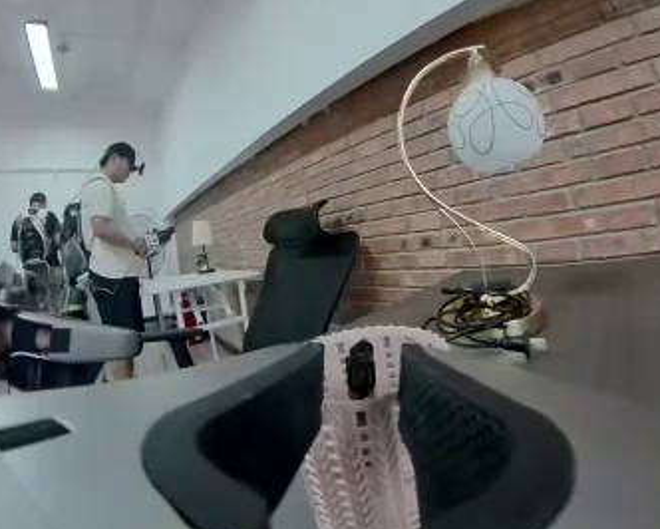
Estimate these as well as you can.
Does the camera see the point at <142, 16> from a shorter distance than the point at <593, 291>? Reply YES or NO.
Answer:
NO
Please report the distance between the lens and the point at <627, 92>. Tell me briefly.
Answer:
Looks like 38.0 cm.
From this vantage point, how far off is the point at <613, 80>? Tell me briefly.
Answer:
Looks like 39.3 cm.
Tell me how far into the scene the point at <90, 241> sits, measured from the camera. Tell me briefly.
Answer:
About 145.1 cm from the camera.
